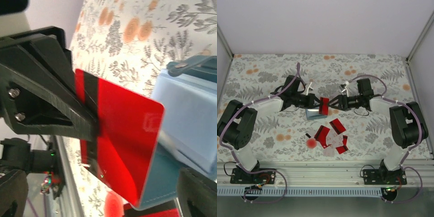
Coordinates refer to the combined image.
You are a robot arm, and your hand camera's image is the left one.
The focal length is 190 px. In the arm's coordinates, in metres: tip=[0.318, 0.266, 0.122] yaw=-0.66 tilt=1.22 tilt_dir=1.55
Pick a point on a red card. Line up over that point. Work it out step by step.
Red card: at (120, 135)
Where the gripper would land: (141, 180)
Offset right in the picture ~ 0.005 m, ignoring height (the point only appears left of the landing spot because of the viewpoint)
Offset up in the picture ~ 0.021 m
Picture right, in the arm's axes = (cos(yaw), sin(yaw)) = (cos(-0.66), sin(-0.66)) = (0.790, -0.613)
Picture up, in the arm's axes = (-sin(yaw), cos(yaw)) = (0.613, 0.790)
Move = offset right * picture right + offset up * picture up = 0.005 * (0.790, -0.613) + 0.021 * (0.613, 0.790) = (0.017, 0.014) m
Goal = tip + move = (0.318, 0.266) + (0.017, 0.014) = (0.335, 0.280) m
Distance to move = sqrt(0.017**2 + 0.014**2) = 0.022 m
Lined up already (within 0.02 m)? 0.022 >= 0.02, so no
